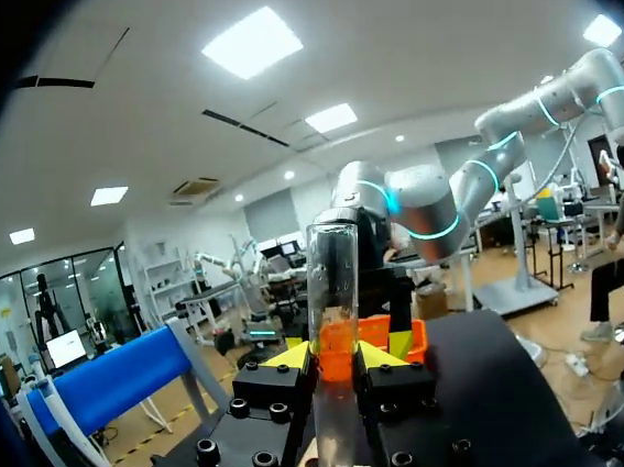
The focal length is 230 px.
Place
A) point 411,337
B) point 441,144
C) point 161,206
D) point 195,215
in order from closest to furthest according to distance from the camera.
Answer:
point 411,337 → point 161,206 → point 441,144 → point 195,215

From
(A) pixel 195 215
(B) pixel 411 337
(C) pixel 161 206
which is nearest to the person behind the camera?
(B) pixel 411 337

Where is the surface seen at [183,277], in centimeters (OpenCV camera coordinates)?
(-277.0, 86.7, 439.5)

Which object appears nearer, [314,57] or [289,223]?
[314,57]

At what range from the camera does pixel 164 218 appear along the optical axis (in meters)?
4.38

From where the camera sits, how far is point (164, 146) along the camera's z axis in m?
2.25

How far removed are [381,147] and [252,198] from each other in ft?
10.86

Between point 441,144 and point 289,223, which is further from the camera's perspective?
point 289,223

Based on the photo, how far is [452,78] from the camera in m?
2.07

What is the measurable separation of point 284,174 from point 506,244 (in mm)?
4945

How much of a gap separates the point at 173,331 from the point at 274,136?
3.27 metres

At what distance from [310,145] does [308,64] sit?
80.62 inches

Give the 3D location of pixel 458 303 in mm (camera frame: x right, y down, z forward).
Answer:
(1594, 745, 2108)

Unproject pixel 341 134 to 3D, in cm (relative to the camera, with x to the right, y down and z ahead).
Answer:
(46.5, -166.6, 364.4)

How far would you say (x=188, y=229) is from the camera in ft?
16.07

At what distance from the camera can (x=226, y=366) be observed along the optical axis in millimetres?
2184

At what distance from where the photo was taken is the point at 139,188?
2909 millimetres

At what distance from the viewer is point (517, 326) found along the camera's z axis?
120.9 centimetres

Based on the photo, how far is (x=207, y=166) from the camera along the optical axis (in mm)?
3287

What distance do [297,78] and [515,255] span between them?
4155 millimetres

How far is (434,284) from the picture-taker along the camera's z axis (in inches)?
86.73

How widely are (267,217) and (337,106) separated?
4.03 metres

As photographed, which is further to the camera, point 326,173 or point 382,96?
point 326,173
